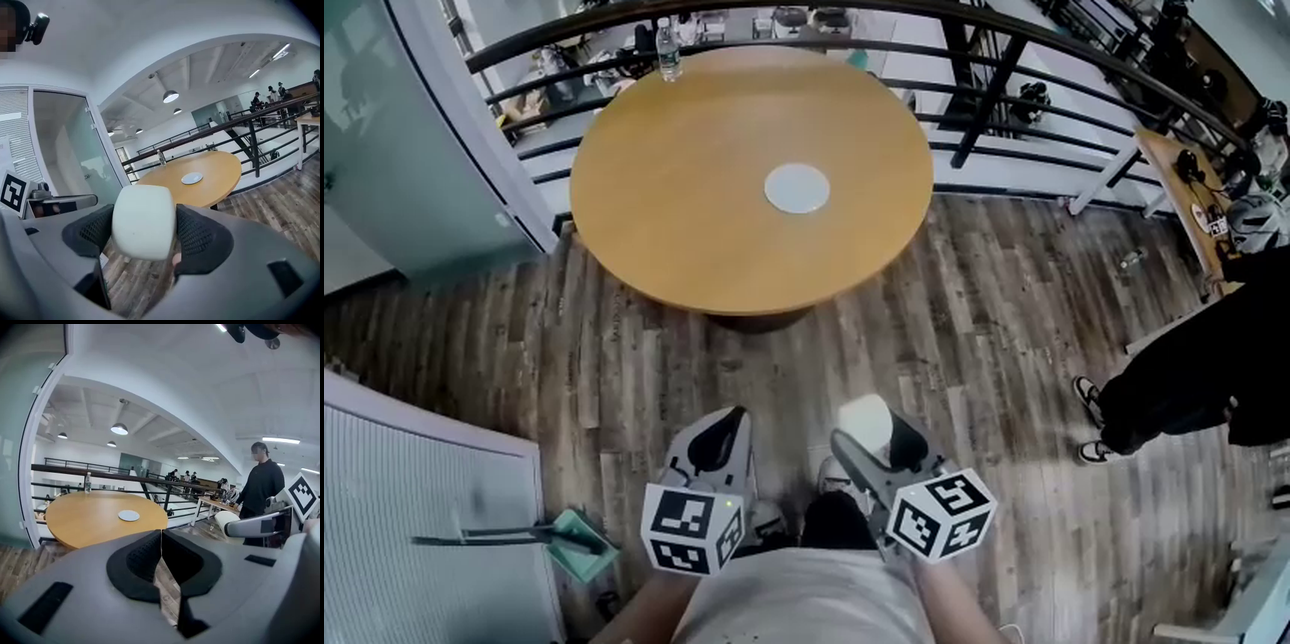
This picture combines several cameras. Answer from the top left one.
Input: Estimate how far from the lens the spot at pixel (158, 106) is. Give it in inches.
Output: 243 inches
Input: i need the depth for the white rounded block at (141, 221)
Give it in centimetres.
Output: 7 centimetres
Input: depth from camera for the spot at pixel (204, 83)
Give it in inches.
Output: 197 inches
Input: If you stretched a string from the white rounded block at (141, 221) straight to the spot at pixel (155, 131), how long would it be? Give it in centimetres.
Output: 723 centimetres
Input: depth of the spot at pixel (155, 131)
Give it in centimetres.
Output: 695 centimetres
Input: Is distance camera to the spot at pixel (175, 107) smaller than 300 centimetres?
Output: no
